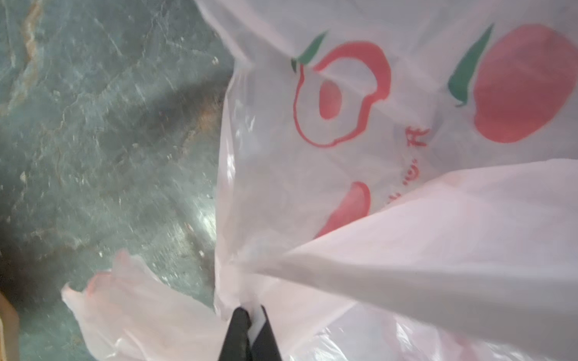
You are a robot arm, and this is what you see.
**Question:** depth check: the surface at x=71, y=62 vs the surface at x=212, y=281, which is farther
**Answer:** The surface at x=212, y=281

**Question:** What depth does the camera see the surface at x=226, y=2 at? (Unit: centimeters)
**Answer:** 13.2 centimeters

**Question:** distance from camera to the surface at x=211, y=238? (Unit: centimeters)
**Answer:** 19.3 centimeters

